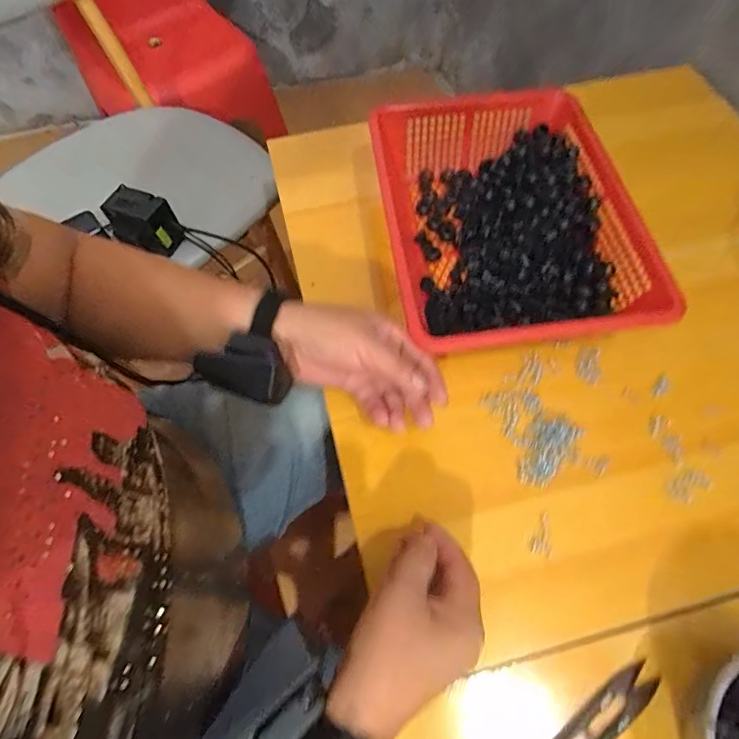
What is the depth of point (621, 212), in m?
0.404
